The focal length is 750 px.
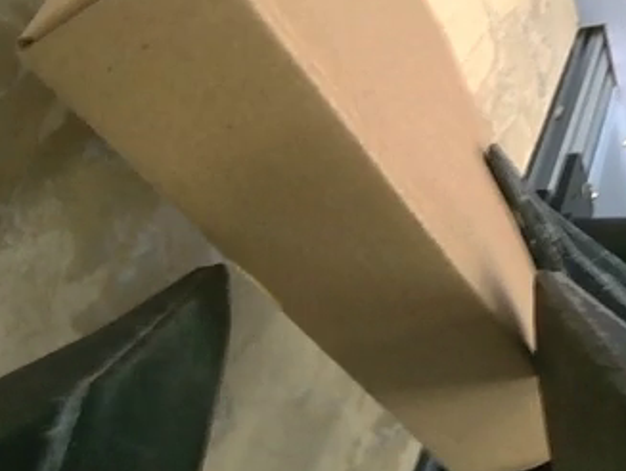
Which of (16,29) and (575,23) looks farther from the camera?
(575,23)

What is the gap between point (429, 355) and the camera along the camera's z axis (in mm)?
140

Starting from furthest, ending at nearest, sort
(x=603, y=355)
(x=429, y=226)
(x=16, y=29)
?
(x=16, y=29), (x=429, y=226), (x=603, y=355)

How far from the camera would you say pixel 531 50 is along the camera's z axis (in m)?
0.56

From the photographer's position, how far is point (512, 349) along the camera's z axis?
0.14 m

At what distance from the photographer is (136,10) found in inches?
3.76

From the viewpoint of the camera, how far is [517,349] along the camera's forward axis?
0.14 metres

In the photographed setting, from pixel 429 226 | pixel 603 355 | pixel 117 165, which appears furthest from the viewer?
pixel 117 165

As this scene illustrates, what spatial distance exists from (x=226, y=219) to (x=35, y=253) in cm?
11.0

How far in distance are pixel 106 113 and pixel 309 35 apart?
30mm

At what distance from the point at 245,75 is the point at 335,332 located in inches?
2.10

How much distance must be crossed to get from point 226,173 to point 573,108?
59.2 cm

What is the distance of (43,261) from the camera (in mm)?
212

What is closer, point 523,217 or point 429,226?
point 429,226

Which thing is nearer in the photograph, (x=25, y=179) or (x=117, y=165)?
(x=25, y=179)

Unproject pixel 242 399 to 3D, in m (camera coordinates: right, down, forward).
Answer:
(-0.024, 0.058, 0.279)

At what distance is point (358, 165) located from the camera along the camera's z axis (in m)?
0.11

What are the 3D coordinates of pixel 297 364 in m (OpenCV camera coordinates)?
(-0.005, 0.051, 0.307)

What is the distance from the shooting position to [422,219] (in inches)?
4.67

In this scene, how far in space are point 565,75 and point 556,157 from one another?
11.0 centimetres

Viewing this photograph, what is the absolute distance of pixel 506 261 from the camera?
17.1 centimetres

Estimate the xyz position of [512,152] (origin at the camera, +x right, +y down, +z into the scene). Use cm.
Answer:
(14.2, -5.9, 51.7)

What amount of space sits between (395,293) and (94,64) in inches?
2.40
